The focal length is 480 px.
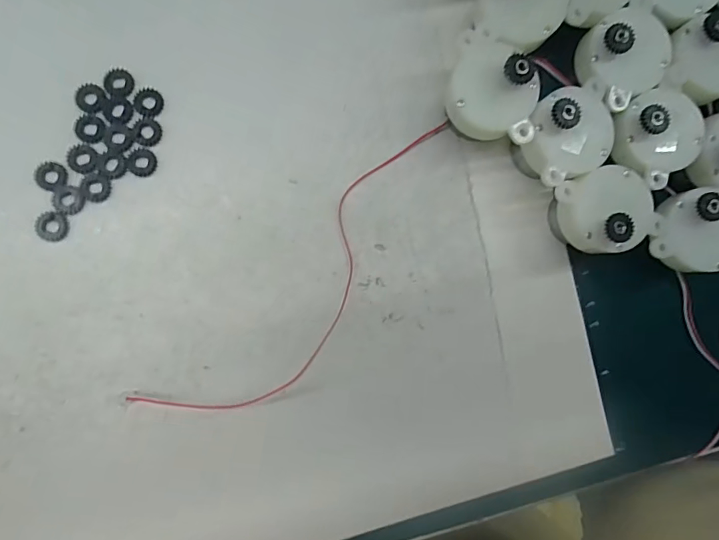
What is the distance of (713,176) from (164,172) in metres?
0.210

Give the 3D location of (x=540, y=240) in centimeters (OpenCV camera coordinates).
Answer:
(7.5, -1.2, 19.8)

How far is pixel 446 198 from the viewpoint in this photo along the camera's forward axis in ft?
0.637

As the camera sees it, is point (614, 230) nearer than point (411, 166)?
Yes

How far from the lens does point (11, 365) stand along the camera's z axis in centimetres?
16.9

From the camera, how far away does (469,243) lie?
19.4 cm

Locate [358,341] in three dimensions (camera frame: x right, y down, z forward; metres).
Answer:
(0.000, 0.028, 0.187)

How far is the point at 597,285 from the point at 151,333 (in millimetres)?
182

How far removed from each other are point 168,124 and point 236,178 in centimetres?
3.2

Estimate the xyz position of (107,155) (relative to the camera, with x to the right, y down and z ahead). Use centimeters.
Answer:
(-9.3, -4.2, 17.5)

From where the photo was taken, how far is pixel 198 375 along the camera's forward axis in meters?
0.177

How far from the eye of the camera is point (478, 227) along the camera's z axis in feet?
0.638

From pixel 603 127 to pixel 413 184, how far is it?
0.242ft

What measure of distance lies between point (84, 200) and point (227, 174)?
52 millimetres

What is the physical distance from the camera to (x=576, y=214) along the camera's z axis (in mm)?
177

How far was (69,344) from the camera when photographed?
0.172 meters

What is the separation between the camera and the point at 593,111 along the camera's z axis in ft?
0.588

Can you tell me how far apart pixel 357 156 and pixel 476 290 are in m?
0.072

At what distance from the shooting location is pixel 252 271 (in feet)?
0.600
